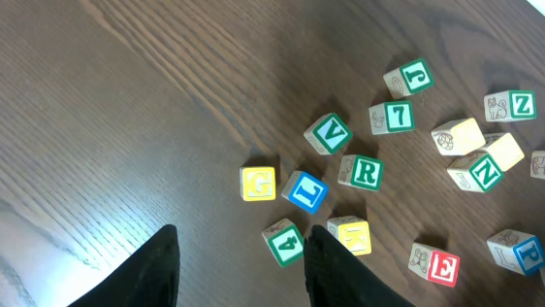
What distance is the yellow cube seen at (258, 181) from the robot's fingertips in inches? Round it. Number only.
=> 8
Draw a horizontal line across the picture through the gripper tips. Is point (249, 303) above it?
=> No.
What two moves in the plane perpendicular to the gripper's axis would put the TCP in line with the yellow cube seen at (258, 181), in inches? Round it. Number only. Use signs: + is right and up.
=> [1, -4]
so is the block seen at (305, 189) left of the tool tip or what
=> No.
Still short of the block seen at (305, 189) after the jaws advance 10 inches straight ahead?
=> No.
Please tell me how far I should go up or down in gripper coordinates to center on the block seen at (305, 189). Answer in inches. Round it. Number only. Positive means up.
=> -4
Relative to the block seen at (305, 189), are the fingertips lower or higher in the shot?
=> Lower.
